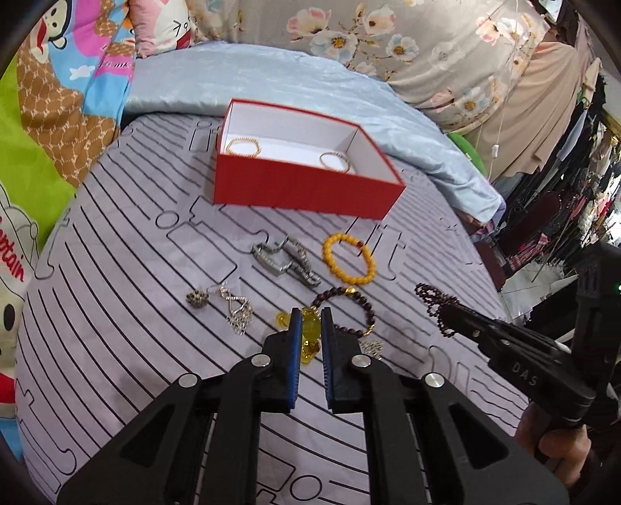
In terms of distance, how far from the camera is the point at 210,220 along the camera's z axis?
23.2cm

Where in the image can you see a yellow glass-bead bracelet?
[309, 330]

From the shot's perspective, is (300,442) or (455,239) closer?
(300,442)

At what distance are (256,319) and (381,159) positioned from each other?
0.919 ft

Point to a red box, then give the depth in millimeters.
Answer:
(307,190), 257 millimeters

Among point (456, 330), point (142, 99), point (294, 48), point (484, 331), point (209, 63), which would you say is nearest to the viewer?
point (484, 331)

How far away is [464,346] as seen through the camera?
243mm

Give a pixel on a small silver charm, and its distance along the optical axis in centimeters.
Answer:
(371,347), 20.7 centimeters

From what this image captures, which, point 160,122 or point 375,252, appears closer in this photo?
point 375,252

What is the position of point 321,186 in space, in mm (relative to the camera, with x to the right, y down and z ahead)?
(12, -72, 254)

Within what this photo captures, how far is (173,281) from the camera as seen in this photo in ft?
0.595

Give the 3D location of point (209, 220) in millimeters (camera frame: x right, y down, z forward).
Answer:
(-105, -34, 232)

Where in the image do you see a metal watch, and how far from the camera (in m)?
(285, 261), 0.235 m

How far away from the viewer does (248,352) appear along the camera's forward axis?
6.79 inches

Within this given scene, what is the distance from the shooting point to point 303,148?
1.249 feet

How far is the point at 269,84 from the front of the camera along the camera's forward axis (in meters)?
0.470

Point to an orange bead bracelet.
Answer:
(348, 259)

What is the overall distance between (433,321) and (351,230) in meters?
0.152

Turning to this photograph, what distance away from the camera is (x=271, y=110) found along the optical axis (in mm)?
330

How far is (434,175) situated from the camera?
55.4cm

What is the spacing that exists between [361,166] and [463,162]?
638 millimetres

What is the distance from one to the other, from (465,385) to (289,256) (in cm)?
26.0

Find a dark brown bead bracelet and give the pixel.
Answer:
[346,315]
